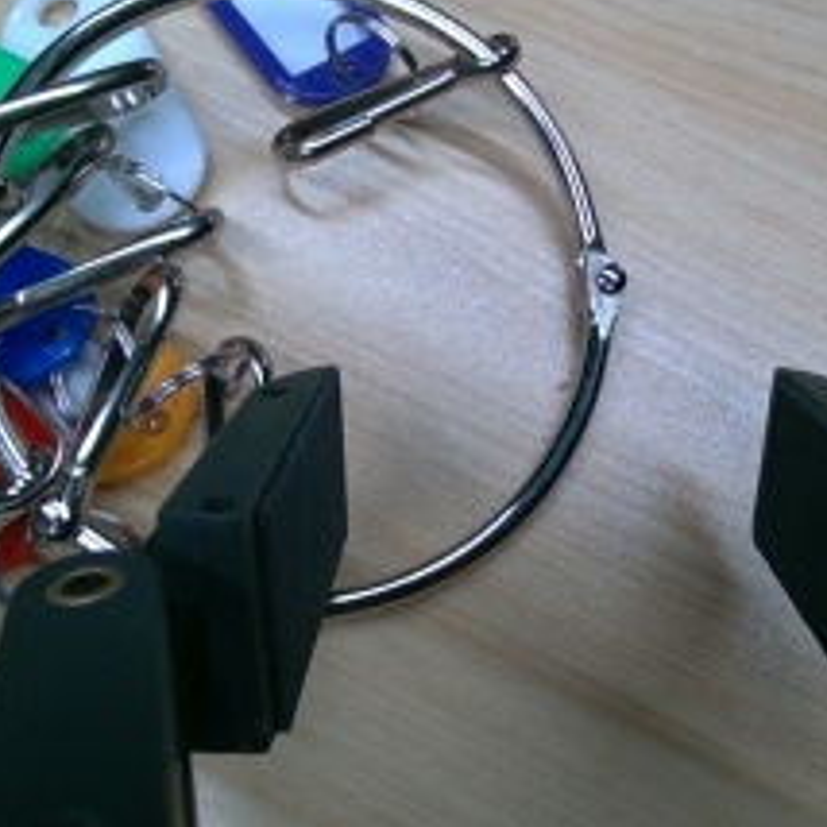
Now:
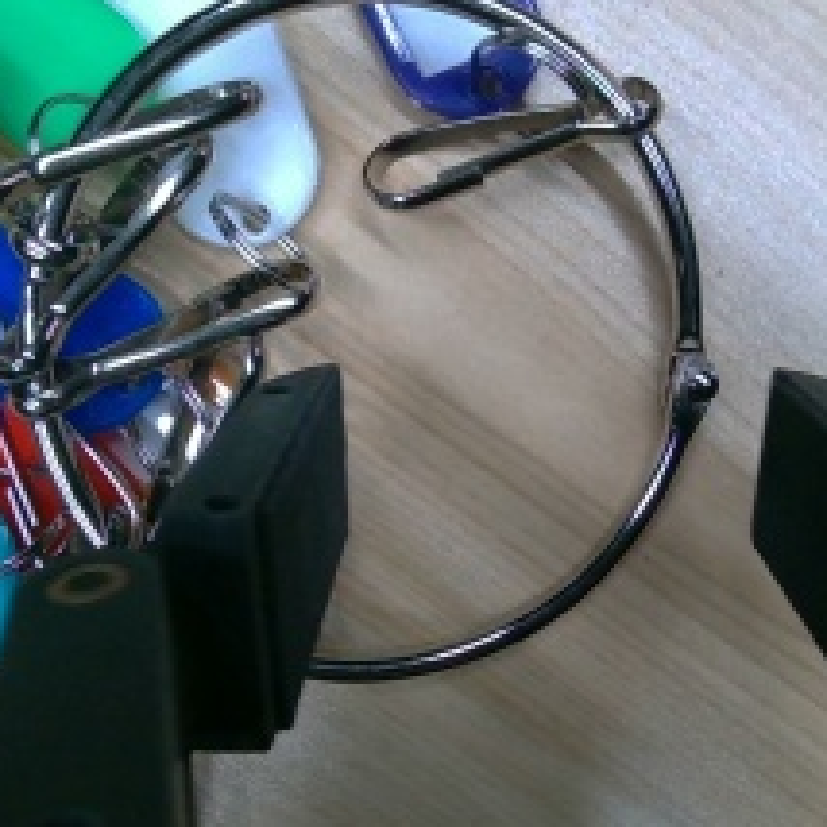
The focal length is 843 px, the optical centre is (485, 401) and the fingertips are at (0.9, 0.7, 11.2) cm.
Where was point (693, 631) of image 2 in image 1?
[652, 531]
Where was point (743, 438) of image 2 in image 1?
[660, 339]
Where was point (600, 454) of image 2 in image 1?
[519, 369]
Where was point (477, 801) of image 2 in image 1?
[442, 758]
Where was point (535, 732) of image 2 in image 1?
[496, 665]
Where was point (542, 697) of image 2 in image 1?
[499, 624]
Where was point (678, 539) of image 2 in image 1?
[615, 440]
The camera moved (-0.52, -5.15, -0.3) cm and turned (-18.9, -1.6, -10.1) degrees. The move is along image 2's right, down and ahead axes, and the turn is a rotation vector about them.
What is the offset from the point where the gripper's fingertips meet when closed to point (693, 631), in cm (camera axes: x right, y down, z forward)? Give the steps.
Same point in image 1: (652, 531)
Lens distortion: small
Corrected for the turn = (652, 531) rotated by (18.9, 1.6, 10.1) degrees = (676, 282)
Disparity in y = 282 - 631 = -349 px
Pixels from centre = 282 - 401 = -119 px
Depth = (focal length × move down - pixels from centre × move ahead) / disparity = (843 × (-5.15) - (-119) × (-0.3)) / (-349) = (-4341.45 - 35.7) / (-349) = -4377.15 / (-349) = 12.5 cm
Right of the camera = (x - centre x) × depth / focal length = (693 - 485) × 12.5 / 843 = 3.1 cm
Down from the camera = (y - centre y) × depth / focal length = (631 - 401) × 12.5 / 843 = 3.4 cm
From the fingertips = (right, down, depth) - fingertips = (3.1, 3.4, 12.5) - (0.9, 0.7, 11.2) = (2.2, 2.7, 1.3) cm
Between the fingers? no
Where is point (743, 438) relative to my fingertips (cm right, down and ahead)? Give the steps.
Same point in image 1: (660, 339)
Lens distortion: small
Corrected for the turn = (660, 339) rotated by (18.9, 1.6, 10.1) degrees = (734, 80)
Disparity in y = 80 - 438 = -358 px
Pixels from centre = 80 - 401 = -321 px
Depth = (focal length × move down - pixels from centre × move ahead) / disparity = (843 × (-5.15) - (-321) × (-0.3)) / (-358) = (-4341.45 - 96.3) / (-358) = -4437.75 / (-358) = 12.4 cm
Right of the camera = (x - centre x) × depth / focal length = (743 - 485) × 12.4 / 843 = 3.8 cm
Down from the camera = (y - centre y) × depth / focal length = (438 - 401) × 12.4 / 843 = 0.5 cm
From the fingertips = (right, down, depth) - fingertips = (3.8, 0.5, 12.4) - (0.9, 0.7, 11.2) = (2.9, -0.2, 1.2) cm
Between the fingers? maybe
